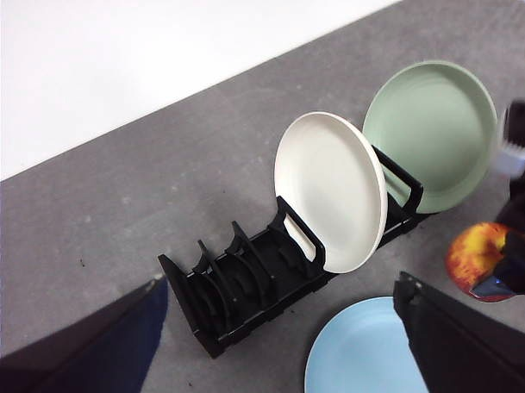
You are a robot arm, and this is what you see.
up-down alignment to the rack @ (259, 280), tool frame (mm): down 195
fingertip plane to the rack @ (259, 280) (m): 0.33
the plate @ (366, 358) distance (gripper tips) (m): 0.36
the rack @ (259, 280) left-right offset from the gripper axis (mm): left 30
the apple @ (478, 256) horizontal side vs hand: right
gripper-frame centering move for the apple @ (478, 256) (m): right 0.18, down 0.09
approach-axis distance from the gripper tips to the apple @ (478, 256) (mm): 204
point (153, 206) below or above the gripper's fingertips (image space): above
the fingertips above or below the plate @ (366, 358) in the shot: above
